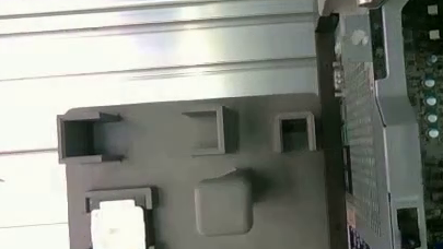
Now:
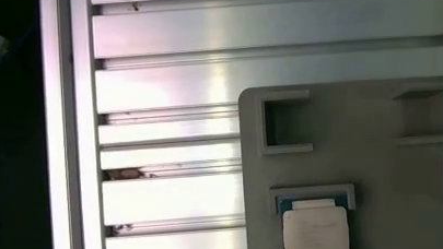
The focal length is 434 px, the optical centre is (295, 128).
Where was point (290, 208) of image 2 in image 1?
[98, 207]
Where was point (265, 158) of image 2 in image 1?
[82, 166]
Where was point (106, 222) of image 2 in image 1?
out of view
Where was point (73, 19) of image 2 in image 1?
out of view
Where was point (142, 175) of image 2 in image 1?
out of view
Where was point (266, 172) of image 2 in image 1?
[86, 177]
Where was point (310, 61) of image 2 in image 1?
[126, 85]
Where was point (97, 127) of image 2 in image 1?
out of view
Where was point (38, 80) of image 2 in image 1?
out of view
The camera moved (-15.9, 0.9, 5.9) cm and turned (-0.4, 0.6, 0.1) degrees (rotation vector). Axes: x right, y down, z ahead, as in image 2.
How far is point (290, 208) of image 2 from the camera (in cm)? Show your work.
Same point in image 1: (98, 207)
Lens distortion: small
With the camera's turn undone = (98, 207) rotated by (0.4, -0.6, -0.1) degrees = (93, 205)
Disparity in x = 93 − 290 = -197 px
Pixels from centre = 93 − 295 = -202 px
Depth = (focal length × move right − pixels from centre × move ahead) ÷ disparity = (434 × (-15.9) − (-202) × 5.9) ÷ (-197) = (-6900.6 − (-1191.8)) ÷ (-197) = -5708.8 ÷ (-197) = 29.0 cm
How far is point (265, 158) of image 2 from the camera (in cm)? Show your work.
Same point in image 1: (82, 166)
Lens distortion: small
With the camera's turn undone = (82, 166) rotated by (0.4, -0.6, -0.1) degrees = (77, 164)
Disparity in x = 77 − 265 = -188 px
Pixels from centre = 77 − 295 = -218 px
Depth = (focal length × move right − pixels from centre × move ahead) ÷ disparity = (434 × (-15.9) − (-218) × 5.9) ÷ (-188) = (-6900.6 − (-1286.2)) ÷ (-188) = -5614.4 ÷ (-188) = 29.9 cm
